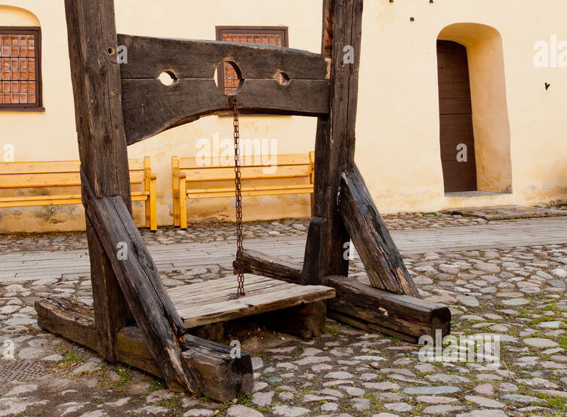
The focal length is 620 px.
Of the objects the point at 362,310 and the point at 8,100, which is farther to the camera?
the point at 8,100

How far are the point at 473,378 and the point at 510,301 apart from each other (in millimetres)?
1639

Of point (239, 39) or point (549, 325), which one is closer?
point (549, 325)

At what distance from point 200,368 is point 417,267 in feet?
10.6

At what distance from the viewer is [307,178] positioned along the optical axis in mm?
8950

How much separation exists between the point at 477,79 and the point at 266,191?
15.4 ft

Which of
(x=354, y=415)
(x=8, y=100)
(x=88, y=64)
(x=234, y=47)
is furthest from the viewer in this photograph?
(x=8, y=100)

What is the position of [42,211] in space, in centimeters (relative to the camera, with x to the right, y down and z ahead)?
(-328, 4, 818)

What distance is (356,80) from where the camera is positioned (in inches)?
166

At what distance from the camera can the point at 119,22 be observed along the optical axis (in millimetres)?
8501

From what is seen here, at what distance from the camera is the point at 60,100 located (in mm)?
8244

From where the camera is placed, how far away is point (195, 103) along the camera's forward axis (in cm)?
339

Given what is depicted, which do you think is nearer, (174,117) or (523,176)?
(174,117)

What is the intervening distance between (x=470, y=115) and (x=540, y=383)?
8.60 meters

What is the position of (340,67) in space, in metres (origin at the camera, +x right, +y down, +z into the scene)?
(0.36, -0.91, 4.01)

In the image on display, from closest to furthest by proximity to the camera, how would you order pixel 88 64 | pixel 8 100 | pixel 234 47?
1. pixel 88 64
2. pixel 234 47
3. pixel 8 100

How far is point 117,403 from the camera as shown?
2.70m

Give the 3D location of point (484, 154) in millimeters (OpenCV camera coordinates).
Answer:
(3394, -925, 10771)

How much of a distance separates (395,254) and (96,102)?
6.50 ft

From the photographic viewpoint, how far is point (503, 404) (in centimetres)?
266

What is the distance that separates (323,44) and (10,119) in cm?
566

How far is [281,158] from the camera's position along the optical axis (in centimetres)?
903

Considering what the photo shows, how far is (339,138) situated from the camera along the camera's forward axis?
406 cm
